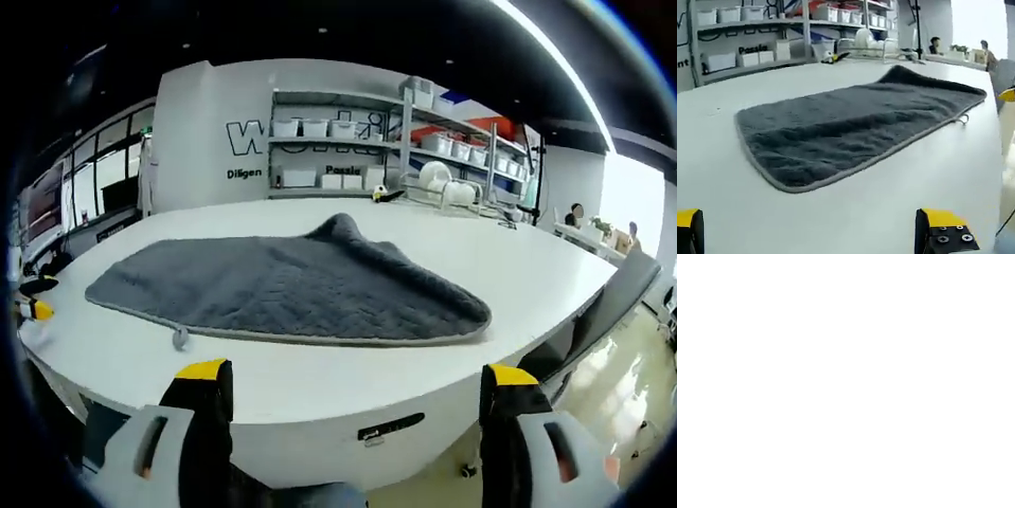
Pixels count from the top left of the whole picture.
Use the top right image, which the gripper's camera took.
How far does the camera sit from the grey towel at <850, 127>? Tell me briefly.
It's roughly 30.3 centimetres from the lens.

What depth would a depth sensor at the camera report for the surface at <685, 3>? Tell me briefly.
The depth is 153.6 centimetres.

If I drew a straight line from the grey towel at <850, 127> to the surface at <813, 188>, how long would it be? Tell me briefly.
I'd say 13.3 centimetres.

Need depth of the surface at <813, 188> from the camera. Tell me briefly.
The depth is 19.4 centimetres.

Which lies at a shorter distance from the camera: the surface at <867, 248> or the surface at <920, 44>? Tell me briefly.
Should be the surface at <867, 248>.

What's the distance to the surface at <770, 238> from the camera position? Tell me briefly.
It's roughly 13.5 centimetres from the lens.

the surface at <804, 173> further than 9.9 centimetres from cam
Yes.

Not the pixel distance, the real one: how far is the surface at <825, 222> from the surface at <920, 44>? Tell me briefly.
Just about 248.3 centimetres.

